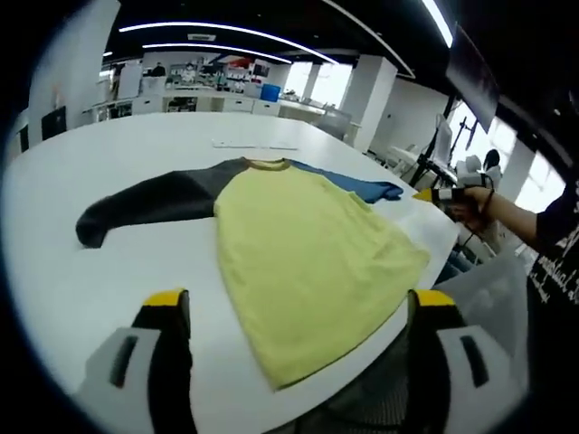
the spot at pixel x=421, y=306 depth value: 8 centimeters
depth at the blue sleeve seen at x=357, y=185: 52 centimeters
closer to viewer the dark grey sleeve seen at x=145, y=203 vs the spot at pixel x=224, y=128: the dark grey sleeve seen at x=145, y=203
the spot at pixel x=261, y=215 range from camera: 30 centimeters
